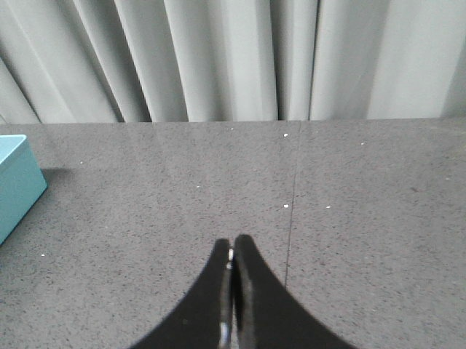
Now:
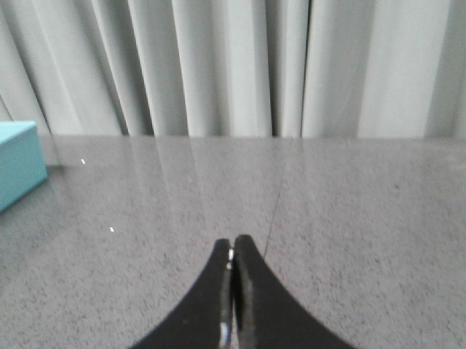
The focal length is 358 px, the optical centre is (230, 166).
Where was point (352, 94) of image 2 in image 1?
[365, 72]
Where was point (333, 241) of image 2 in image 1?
[353, 268]
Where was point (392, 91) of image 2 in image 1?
[409, 70]
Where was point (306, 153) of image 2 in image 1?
[316, 144]
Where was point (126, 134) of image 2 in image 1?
[121, 122]
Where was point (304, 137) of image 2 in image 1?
[313, 118]
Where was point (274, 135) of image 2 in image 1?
[280, 118]
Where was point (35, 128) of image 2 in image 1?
[27, 140]
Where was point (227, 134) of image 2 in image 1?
[230, 118]
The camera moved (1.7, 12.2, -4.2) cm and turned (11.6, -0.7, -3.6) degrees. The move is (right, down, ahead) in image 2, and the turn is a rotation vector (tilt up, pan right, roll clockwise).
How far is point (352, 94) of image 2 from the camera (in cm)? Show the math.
Match in image 1: (365, 72)
Lens distortion: small
Corrected for the turn = (365, 72) rotated by (-11.6, 0.7, 3.6) degrees = (369, 155)
Disparity in y = 155 - 94 = 61 px
Pixels from centre = 155 - 166 = -11 px
Depth = (focal length * move down - pixels from centre * move ahead) / disparity = (358 * 12.2 - (-11) * (-4.2)) / 61 = (4367.6 - 46.2) / 61 = 4321.4 / 61 = 70.8 cm
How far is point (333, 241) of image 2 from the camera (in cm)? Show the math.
Match in image 1: (353, 268)
Lens distortion: small
Corrected for the turn = (353, 268) rotated by (-11.6, 0.7, 3.6) degrees = (359, 362)
Disparity in y = 362 - 241 = 121 px
Pixels from centre = 362 - 166 = 196 px
Depth = (focal length * move down - pixels from centre * move ahead) / disparity = (358 * 12.2 - 196 * (-4.2)) / 121 = (4367.6 - (-823.2)) / 121 = 5190.8 / 121 = 42.9 cm
